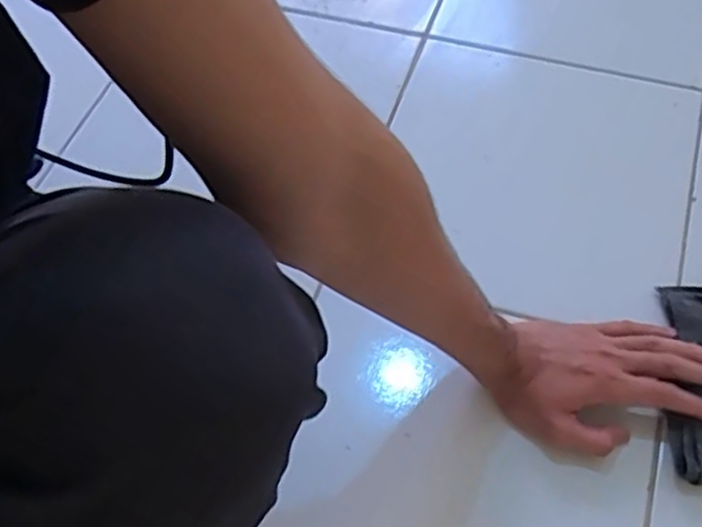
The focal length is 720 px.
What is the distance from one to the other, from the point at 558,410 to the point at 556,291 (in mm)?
230

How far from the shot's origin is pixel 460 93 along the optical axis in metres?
0.760

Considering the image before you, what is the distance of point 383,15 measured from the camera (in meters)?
0.806

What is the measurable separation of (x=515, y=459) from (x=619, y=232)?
0.861 ft

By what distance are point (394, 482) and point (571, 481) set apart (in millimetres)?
133

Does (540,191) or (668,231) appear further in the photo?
(540,191)

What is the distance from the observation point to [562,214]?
714 millimetres

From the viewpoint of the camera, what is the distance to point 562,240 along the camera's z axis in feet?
2.357

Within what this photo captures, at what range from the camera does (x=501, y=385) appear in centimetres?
52.1

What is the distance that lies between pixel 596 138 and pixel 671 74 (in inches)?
4.18

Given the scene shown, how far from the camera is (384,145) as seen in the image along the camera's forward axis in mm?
341

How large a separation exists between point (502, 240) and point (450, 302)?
1.119 feet

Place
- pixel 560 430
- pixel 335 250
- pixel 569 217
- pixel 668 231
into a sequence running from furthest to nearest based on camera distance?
pixel 569 217, pixel 668 231, pixel 560 430, pixel 335 250

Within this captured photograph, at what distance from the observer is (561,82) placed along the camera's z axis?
28.22 inches

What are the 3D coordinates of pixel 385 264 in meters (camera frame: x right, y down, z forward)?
(0.019, 0.001, 0.389)

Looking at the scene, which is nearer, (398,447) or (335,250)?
(335,250)

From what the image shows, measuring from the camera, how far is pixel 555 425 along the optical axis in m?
0.516

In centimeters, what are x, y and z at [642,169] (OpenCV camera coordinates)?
(28.0, -9.0, 66.4)

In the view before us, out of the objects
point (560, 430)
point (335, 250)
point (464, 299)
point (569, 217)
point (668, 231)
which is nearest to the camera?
point (335, 250)

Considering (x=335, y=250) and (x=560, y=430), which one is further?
(x=560, y=430)

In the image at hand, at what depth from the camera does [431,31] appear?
78.1cm

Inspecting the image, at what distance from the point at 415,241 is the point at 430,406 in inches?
8.72

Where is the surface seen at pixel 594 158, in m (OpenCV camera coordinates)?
(0.241, -0.104, 0.690)
